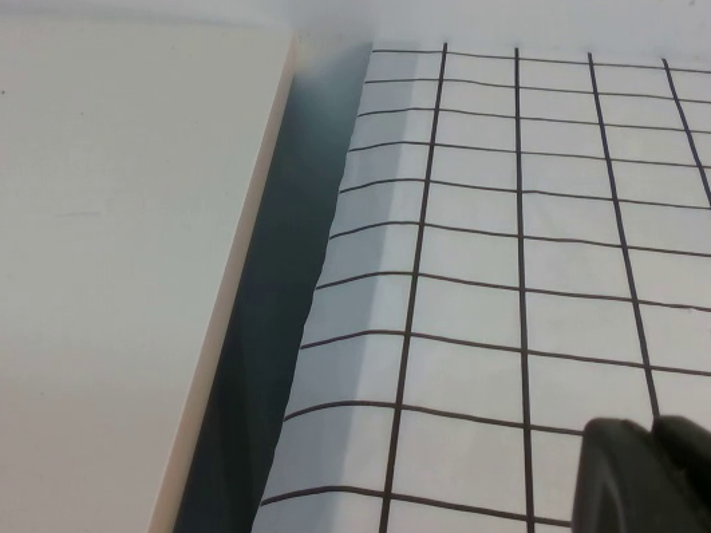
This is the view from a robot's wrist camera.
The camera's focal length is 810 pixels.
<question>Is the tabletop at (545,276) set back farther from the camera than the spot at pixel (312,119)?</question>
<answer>No</answer>
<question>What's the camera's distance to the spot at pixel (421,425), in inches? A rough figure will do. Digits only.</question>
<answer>12</answer>
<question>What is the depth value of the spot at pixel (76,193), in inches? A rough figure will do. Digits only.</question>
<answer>16</answer>
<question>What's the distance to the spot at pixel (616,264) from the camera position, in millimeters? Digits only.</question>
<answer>388</answer>
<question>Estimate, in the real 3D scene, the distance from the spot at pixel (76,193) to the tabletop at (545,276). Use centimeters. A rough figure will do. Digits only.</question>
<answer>24</answer>
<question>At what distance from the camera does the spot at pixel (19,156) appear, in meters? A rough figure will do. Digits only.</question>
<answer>0.44</answer>
